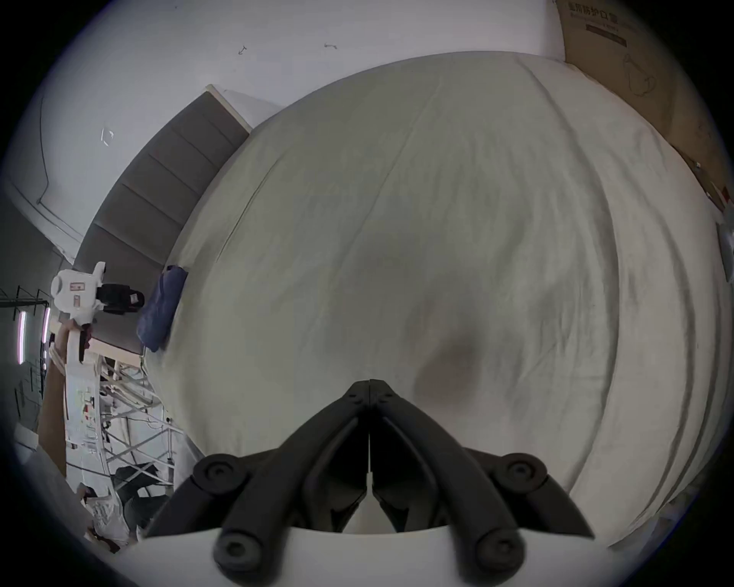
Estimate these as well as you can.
* **lens-to-surface at [214, 171] distance:** 0.674 metres
* **estimated depth of the surface at [433, 156]:** 0.195 metres
* **dist the surface at [240, 433] to the surface at [348, 266]:** 0.201 metres
* **the surface at [461, 142] depth estimate:** 0.188 metres
* **the surface at [214, 171] distance from the surface at [377, 321]:** 0.992 metres
* **the surface at [433, 156] → the surface at [227, 217] length:** 0.385 metres
* **the surface at [348, 266] z-depth:** 0.183 metres
* **the surface at [377, 321] distance from viewpoint:** 0.154 metres
